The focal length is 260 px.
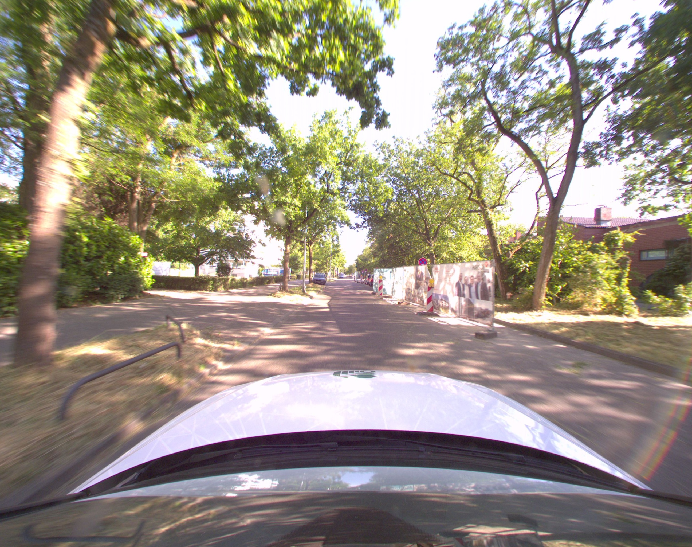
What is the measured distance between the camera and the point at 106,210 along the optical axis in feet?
37.9

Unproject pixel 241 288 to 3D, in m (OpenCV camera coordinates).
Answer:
(-9.01, 1.32, 21.31)

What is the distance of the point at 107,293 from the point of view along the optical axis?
9.44 meters

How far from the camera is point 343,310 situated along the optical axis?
36.3 feet

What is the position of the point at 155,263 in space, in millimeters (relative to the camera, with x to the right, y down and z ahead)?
(-9384, -389, 12415)

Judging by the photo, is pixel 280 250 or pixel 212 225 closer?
pixel 212 225

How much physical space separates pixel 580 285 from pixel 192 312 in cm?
1488

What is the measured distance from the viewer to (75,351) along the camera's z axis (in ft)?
11.5

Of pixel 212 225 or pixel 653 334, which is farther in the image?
pixel 212 225

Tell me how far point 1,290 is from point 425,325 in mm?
10974

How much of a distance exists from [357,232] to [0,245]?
59.4ft

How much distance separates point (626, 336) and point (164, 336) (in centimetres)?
1037

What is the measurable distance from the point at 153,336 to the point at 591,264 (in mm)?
14897

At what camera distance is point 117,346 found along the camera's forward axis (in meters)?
4.30

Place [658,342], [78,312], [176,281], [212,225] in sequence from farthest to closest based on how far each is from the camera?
[212,225] > [176,281] > [78,312] > [658,342]

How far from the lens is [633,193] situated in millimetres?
12736

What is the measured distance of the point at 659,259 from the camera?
19733 mm

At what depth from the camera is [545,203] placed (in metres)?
9.48

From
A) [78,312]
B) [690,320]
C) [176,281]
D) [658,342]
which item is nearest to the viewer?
[658,342]

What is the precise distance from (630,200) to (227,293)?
22371 mm

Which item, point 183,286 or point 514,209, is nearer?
point 183,286

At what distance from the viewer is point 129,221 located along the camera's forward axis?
41.8ft

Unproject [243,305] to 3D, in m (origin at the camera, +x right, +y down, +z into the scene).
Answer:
(-4.47, 1.40, 10.80)
